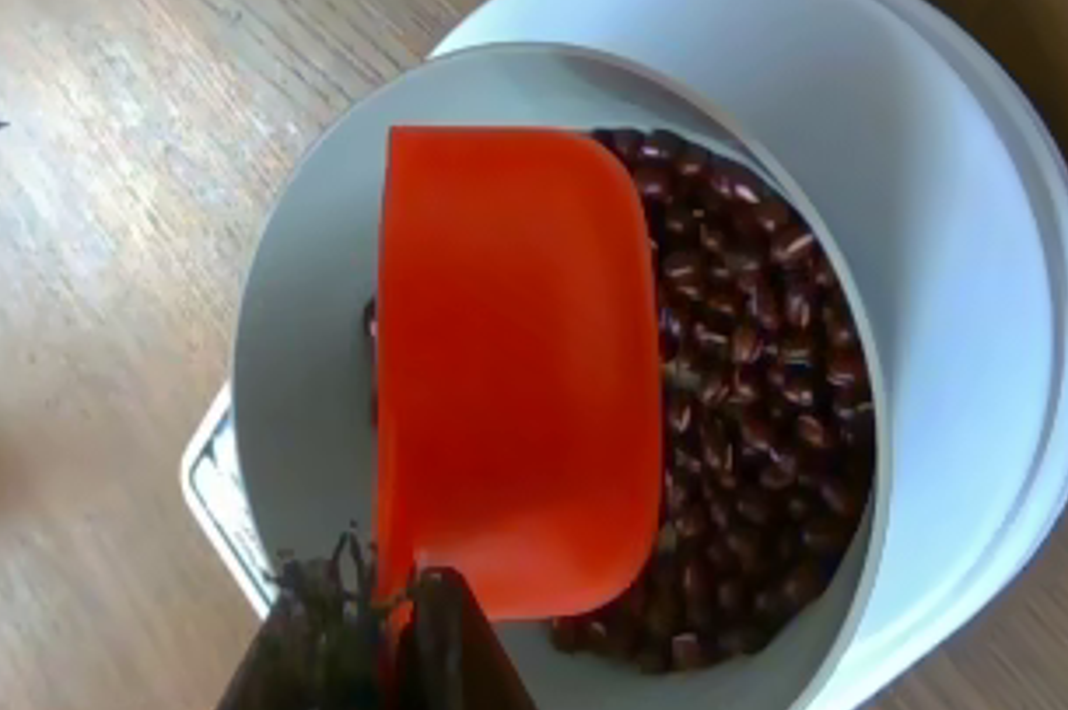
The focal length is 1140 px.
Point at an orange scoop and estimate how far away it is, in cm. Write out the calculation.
Location: (519, 365)
Edges: (518, 131), (518, 617)
Size in the image = 617 − 131 = 486 px
Real size ≈ 5.4 cm
Depth = focal length × real size ÷ size in the image = 1140 × 5.4 ÷ 486 = 12.7 cm
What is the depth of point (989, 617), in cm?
21.6
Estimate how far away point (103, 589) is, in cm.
37.6
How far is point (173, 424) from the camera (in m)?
0.354
